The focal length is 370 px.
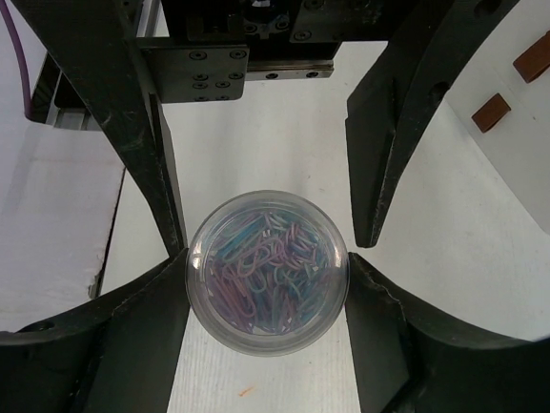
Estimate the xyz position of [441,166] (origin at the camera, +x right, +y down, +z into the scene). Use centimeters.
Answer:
(17.4, -4.2, 38.5)

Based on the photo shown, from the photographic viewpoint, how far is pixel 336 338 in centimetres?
32.9

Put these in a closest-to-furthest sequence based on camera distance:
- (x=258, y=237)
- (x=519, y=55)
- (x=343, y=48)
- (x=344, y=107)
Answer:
(x=258, y=237)
(x=519, y=55)
(x=344, y=107)
(x=343, y=48)

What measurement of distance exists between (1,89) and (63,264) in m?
0.232

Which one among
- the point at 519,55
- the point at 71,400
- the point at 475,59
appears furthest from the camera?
the point at 475,59

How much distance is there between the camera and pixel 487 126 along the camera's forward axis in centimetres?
35.6

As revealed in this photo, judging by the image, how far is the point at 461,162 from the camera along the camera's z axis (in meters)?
0.386

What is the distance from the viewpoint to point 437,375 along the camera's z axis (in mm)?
60

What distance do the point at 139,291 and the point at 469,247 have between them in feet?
1.118

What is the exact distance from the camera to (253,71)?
0.555 feet

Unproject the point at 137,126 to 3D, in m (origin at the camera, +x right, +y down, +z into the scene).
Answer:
(-0.045, -0.026, 0.126)

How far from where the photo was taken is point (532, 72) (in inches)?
11.28

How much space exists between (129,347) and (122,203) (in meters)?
0.320

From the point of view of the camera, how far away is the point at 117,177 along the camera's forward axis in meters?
0.391

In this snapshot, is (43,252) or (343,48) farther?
(343,48)

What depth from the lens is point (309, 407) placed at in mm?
310

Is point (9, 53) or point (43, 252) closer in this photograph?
point (43, 252)

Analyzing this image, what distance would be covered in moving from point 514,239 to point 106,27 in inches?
15.27

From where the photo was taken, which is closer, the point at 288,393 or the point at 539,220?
the point at 288,393

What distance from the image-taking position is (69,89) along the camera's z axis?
42.8 cm

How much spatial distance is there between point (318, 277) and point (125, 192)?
1.001 feet

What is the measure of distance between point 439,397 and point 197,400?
30.4 centimetres

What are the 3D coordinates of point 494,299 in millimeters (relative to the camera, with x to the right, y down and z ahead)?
(204, 87, 337)
